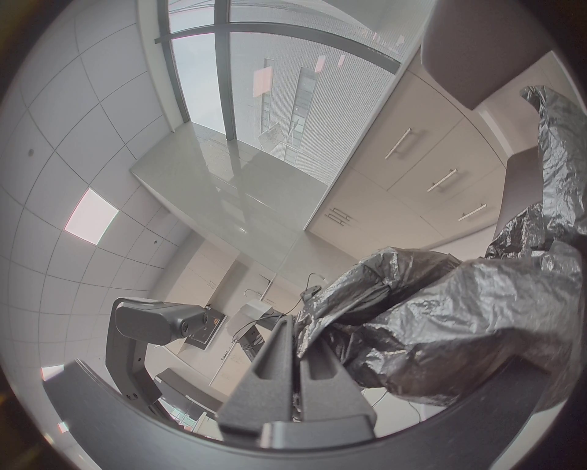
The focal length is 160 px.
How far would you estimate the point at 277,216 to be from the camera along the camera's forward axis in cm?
137.3

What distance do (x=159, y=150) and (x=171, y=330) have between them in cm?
220.5

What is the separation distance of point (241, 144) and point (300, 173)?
0.76 meters

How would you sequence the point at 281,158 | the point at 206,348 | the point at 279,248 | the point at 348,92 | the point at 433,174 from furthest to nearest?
1. the point at 206,348
2. the point at 281,158
3. the point at 279,248
4. the point at 348,92
5. the point at 433,174

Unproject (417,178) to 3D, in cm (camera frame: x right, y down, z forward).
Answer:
(49.9, -22.8, 51.1)

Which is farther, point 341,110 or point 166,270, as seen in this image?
point 166,270

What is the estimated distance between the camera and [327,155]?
1.24 meters

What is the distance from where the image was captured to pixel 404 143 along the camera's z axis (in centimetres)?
43.8

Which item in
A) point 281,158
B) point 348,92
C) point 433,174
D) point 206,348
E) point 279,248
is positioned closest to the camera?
point 433,174

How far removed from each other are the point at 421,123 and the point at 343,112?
2.130 ft

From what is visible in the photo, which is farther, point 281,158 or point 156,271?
point 156,271

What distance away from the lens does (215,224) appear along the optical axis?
4.078 ft

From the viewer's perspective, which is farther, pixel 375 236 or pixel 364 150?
pixel 375 236

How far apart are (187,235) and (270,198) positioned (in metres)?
2.23

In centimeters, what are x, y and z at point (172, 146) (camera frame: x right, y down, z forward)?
(-140.6, -102.7, 141.1)

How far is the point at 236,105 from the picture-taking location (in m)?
1.21

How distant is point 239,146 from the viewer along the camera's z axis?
156.0 centimetres

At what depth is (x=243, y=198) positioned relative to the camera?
4.484 feet

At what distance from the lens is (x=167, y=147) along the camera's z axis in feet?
4.58

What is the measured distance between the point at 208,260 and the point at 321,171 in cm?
227.2

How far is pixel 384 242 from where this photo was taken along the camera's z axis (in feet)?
3.19

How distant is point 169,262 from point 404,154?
3440mm

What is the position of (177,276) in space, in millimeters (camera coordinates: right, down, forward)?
(-2048, 725, 2380)
